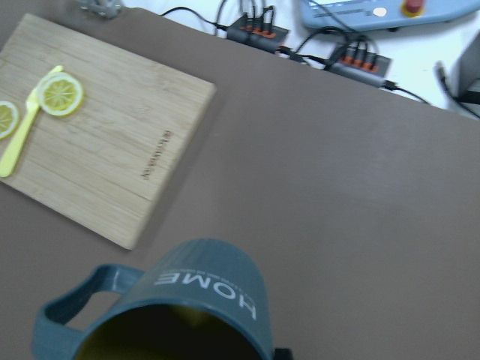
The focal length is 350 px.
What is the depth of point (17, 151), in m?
0.46
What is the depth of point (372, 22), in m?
0.55
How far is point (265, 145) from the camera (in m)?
0.44
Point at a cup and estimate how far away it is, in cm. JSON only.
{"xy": [199, 305], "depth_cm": 11.8}
